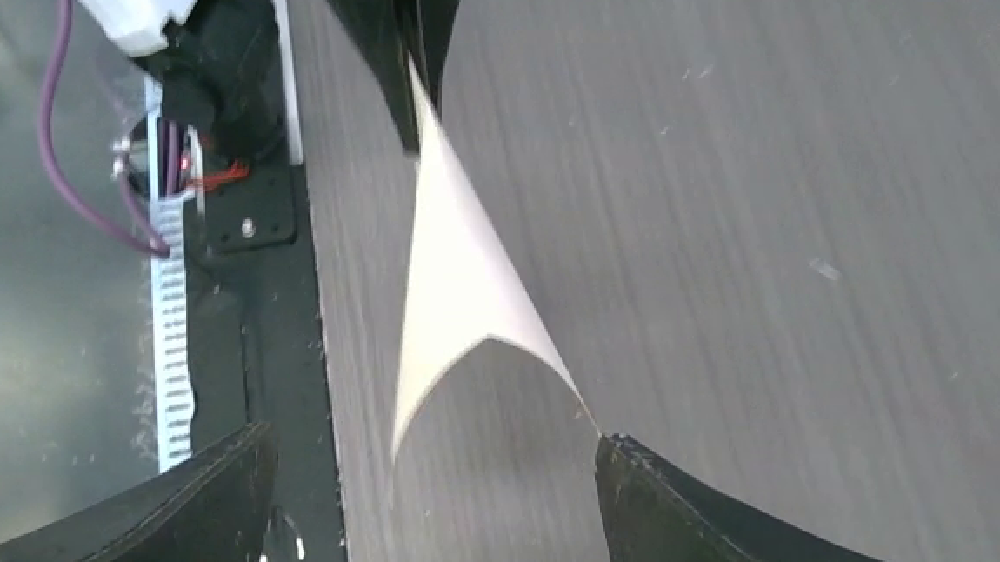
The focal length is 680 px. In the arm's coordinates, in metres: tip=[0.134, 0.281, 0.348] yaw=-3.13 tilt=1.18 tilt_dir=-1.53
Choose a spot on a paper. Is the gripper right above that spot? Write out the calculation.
Paper: pixel (468, 298)
Spot straight below the gripper: (463, 534)
Gap right in the picture: about 0.008 m
Gap up in the picture: about 0.044 m
Picture right, in the arm's axes = (cos(yaw), sin(yaw)) = (cos(-3.13), sin(-3.13)) = (-1.000, -0.012)
Picture up, in the arm's axes = (-sin(yaw), cos(yaw)) = (0.012, -1.000)
Move = gap right * picture right + gap up * picture up = 0.008 * (-1.000, -0.012) + 0.044 * (0.012, -1.000) = (-0.007, -0.044) m
Target = tip + move = (0.134, 0.281) + (-0.007, -0.044) = (0.127, 0.237) m
Length of the move = sqrt((-0.007)^2 + (-0.044)^2) = 0.045 m
Lined up (within 0.02 m)? 0.045 >= 0.02, so no
